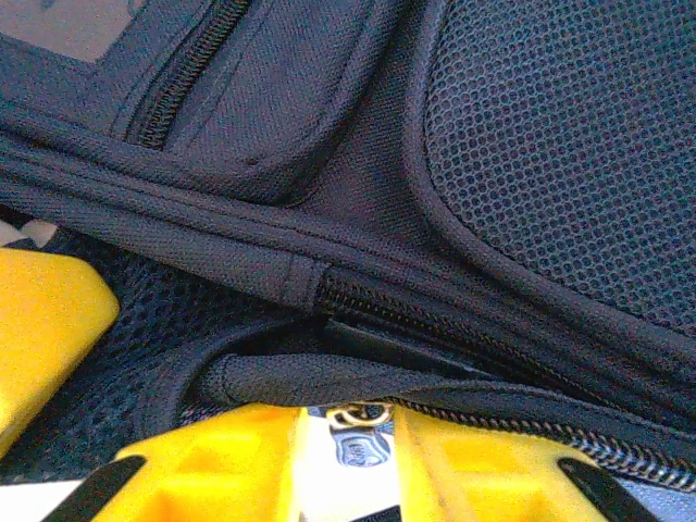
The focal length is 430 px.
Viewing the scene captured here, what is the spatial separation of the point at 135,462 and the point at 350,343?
0.045 metres

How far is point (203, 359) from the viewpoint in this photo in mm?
88

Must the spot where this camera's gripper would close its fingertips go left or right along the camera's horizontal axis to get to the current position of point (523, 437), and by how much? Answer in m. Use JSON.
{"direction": "right", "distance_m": 0.028}

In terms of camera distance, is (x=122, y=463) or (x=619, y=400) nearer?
(x=122, y=463)

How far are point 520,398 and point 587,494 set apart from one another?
0.019m

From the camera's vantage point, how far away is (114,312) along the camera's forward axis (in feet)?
0.307

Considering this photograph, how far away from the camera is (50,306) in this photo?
7.9cm

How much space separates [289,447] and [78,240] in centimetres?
7.8

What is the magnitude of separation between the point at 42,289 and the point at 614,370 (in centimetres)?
11.0

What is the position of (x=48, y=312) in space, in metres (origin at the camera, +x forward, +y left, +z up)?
(0.078, 0.054, -0.009)

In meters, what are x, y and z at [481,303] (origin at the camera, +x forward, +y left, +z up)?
(0.088, -0.028, -0.009)

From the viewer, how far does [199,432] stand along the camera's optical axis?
0.236ft

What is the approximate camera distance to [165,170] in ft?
0.334

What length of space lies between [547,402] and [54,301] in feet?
0.302

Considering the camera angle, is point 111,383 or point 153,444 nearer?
point 153,444

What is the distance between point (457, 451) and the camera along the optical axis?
6.7cm

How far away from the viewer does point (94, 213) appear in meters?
0.102

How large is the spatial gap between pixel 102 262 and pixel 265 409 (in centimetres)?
5.9

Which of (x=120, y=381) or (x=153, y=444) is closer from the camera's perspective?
(x=153, y=444)

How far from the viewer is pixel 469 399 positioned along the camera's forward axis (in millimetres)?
75

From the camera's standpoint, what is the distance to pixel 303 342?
10.1 centimetres

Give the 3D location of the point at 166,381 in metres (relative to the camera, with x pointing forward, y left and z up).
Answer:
(0.086, 0.036, -0.024)

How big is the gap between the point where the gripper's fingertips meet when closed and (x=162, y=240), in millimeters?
58

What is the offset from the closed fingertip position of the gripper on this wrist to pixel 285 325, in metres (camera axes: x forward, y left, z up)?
(0.006, 0.015, 0.019)
